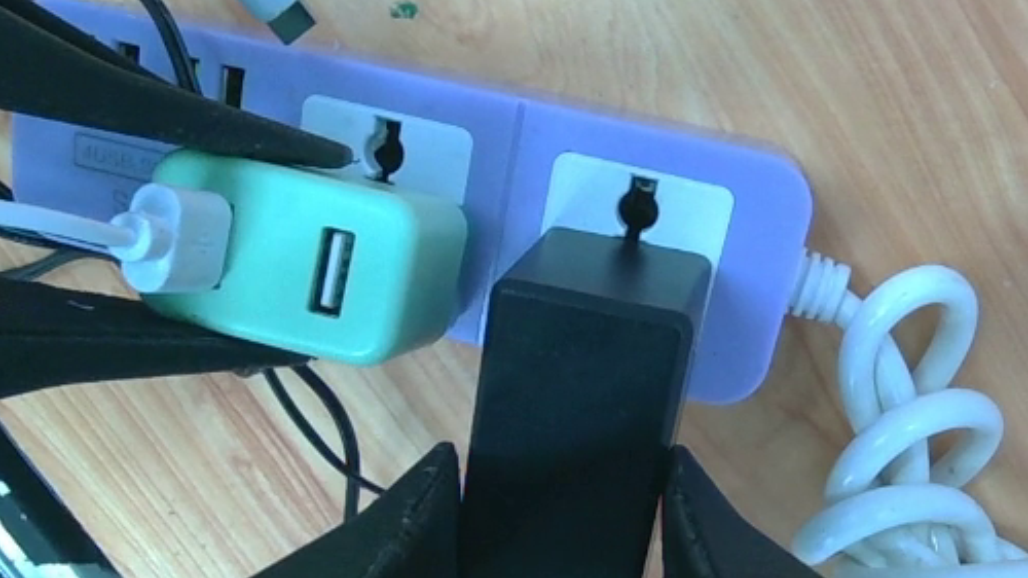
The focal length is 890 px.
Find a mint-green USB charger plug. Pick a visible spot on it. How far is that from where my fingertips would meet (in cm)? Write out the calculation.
Where the fingertips would meet: at (561, 463), depth ≈ 14.9 cm
Mint-green USB charger plug: at (334, 291), depth ≈ 12.7 cm
Forward = object depth - fingertip depth = 12.7 - 14.9 = -2.2 cm
Right of the fingertips ≈ -3.2 cm
Down from the fingertips ≈ -2.7 cm
Straight-line distance = √(forward² + right² + down²) = √((-2.2)² + (-3.2)² + (-2.7)²) = 4.7 cm
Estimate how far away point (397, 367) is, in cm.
21.2
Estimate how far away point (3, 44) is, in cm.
10.0
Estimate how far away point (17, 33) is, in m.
0.101
